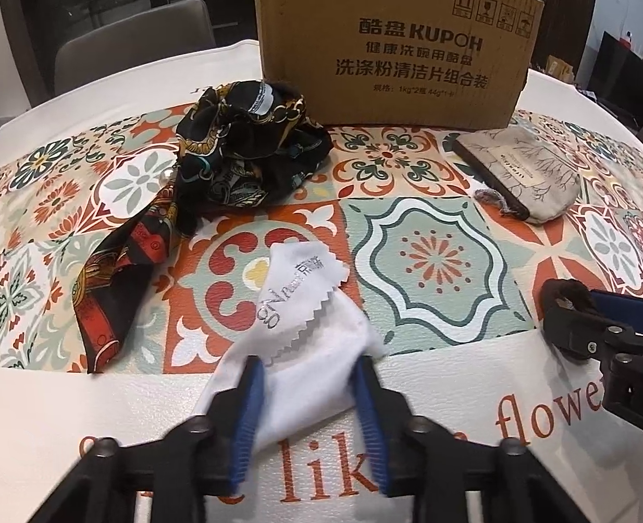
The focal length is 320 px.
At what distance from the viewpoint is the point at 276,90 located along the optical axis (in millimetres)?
166

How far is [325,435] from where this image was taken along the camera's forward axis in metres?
0.110

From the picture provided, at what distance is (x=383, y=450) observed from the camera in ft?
0.236

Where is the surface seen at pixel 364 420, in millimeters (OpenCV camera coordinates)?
(15, 51, 95)

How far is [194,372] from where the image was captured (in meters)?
0.123

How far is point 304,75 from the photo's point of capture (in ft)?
0.679

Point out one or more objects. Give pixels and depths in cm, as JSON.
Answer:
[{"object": "white cleaning cloth", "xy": [307, 326], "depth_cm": 12.1}, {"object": "patterned tile runner", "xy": [422, 251], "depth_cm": 16.8}, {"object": "black patterned scarf", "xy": [228, 169], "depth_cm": 16.5}]

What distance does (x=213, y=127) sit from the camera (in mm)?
149

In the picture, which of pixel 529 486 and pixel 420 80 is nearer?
pixel 529 486

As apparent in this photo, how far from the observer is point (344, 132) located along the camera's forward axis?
0.802 feet

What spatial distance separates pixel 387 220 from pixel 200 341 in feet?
0.394

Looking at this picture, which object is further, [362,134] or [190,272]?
[362,134]

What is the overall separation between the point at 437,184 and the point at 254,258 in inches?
5.26

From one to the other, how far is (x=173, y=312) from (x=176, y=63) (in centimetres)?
49.8

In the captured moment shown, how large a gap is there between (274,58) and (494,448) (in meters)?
0.244

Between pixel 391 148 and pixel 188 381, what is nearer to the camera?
pixel 188 381

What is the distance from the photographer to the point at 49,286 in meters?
0.148

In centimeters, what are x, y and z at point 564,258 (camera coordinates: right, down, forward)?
(16.4, -0.5, 17.1)
